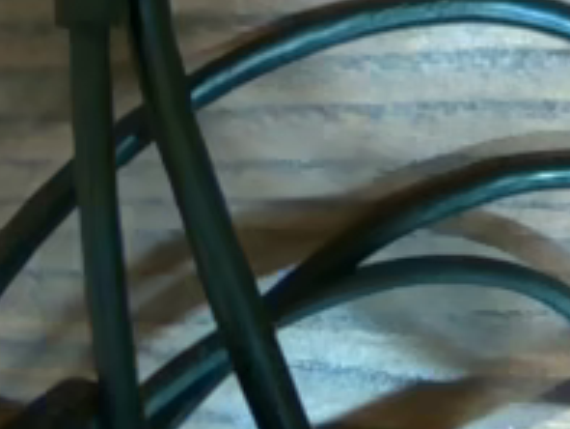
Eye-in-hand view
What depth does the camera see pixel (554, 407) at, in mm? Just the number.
144
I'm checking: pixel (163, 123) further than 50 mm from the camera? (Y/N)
Y
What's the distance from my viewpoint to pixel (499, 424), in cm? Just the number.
14.5
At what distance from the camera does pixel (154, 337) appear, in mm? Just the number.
139
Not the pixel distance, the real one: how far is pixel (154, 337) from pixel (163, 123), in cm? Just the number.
3.8
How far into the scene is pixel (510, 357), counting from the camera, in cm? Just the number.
14.1
